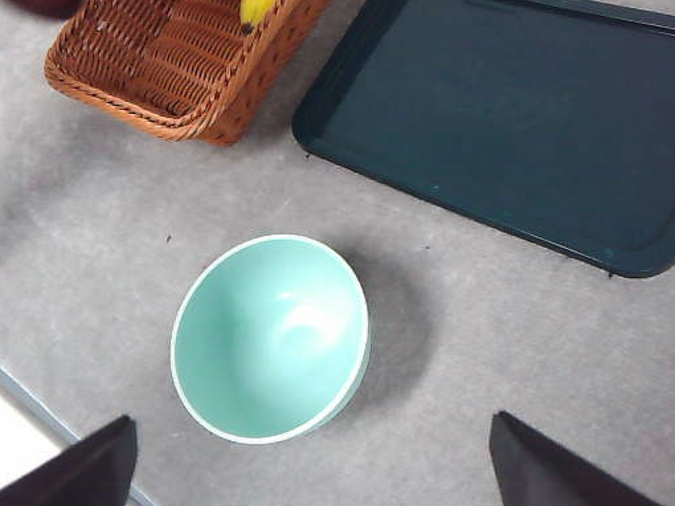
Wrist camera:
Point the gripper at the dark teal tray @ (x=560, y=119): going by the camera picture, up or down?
Up.
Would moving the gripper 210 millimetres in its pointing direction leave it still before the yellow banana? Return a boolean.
True
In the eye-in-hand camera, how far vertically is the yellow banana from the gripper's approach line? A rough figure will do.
Up 104 millimetres.
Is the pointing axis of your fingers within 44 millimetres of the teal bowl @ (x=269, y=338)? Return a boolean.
False
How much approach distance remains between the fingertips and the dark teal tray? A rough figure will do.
275 millimetres.
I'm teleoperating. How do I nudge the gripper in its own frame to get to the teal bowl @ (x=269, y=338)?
Left 29 millimetres, down 98 millimetres, forward 246 millimetres.
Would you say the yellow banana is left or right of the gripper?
Left.
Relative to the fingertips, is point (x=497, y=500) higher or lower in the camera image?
Lower.
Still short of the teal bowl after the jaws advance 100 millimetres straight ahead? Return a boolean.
True
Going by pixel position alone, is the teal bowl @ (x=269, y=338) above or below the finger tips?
Above.
